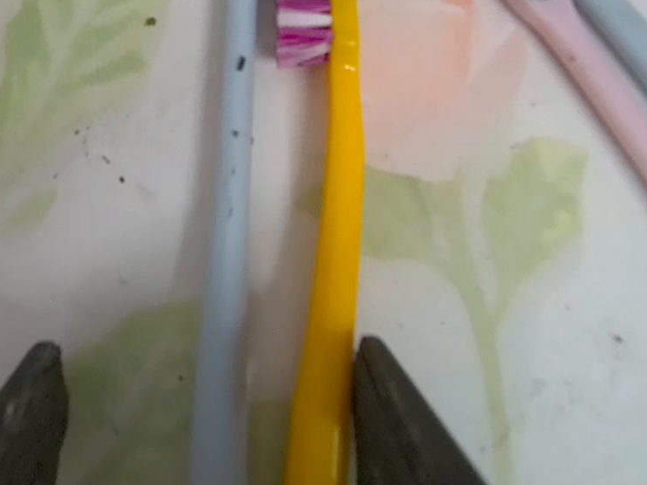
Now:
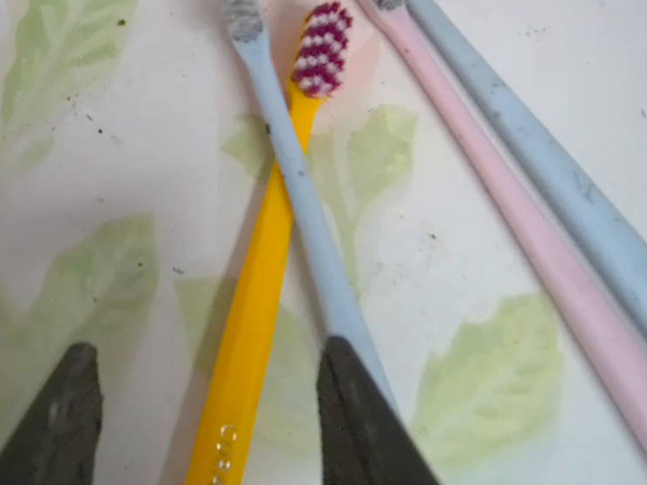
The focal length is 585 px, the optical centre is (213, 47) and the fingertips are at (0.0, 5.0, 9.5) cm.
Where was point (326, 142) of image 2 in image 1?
[450, 195]
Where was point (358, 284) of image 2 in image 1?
[506, 414]
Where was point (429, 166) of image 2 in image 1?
[608, 229]
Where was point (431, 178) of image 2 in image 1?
[611, 248]
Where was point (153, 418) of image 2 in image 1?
out of view
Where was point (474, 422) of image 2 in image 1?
out of view
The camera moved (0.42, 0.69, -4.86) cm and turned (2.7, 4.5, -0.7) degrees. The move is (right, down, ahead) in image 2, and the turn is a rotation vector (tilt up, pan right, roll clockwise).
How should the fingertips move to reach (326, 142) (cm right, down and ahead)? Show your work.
In image 1: (450, 195)
Lens distortion: small
Without the rotation = (450, 195) rotated by (-2.7, -4.5, 0.7) degrees = (399, 223)
Shift in y = 223 - 142 = 81 px
Pixels from centre = 223 - 47 = 176 px
Depth = (focal length × move down - pixels from centre × move ahead) / shift = (585 × 0.69 - 176 × (-4.86)) / 81 = (403.65 - (-855.36)) / 81 = 1259.01 / 81 = 15.5 cm
Right of the camera = (x - centre x) × depth / focal length = (326 - 213) × 15.5 / 585 = 3.0 cm
Down from the camera = (y - centre y) × depth / focal length = (142 - 47) × 15.5 / 585 = 2.5 cm
From the fingertips = (right, down, depth) - fingertips = (3.0, 2.5, 15.5) - (0.0, 5.0, 9.5) = (3.0, -2.5, 6.0) cm
Would closing now pinch that exact spot? no
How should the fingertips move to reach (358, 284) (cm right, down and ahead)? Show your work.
In image 1: (506, 414)
Lens distortion: small
Without the rotation = (506, 414) rotated by (-2.7, -4.5, 0.7) degrees = (454, 443)
Shift in y = 443 - 284 = 159 px
Pixels from centre = 443 - 47 = 396 px
Depth = (focal length × move down - pixels from centre × move ahead) / shift = (585 × 0.69 - 396 × (-4.86)) / 159 = (403.65 - (-1924.56)) / 159 = 2328.21 / 159 = 14.6 cm
Right of the camera ≈ 3.6 cm
Down from the camera ≈ 5.6 cm
From the fingertips = (right, down, depth) - fingertips = (3.6, 5.6, 14.6) - (0.0, 5.0, 9.5) = (3.6, 0.6, 5.1) cm
Would closing now pinch that exact spot? no
